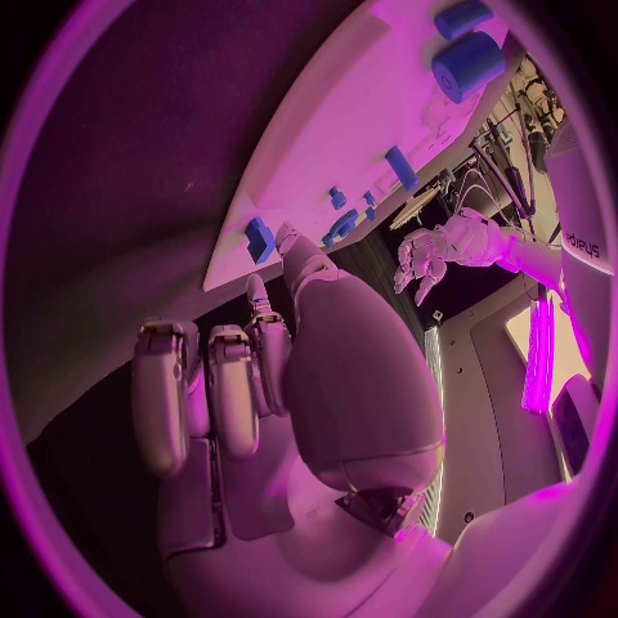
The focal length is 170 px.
1. What's the depth to point [197, 309] in millimeters? No need to be exact.
225
2. Point [448, 314] nearer to the lens than point [268, 218]? (Y/N)
N
3. depth check: point [258, 214] beyond point [440, 272]? (Y/N)
N
4. Looking at this photo, is point [359, 155] or point [368, 134] farther from where the picture was taken?
point [359, 155]
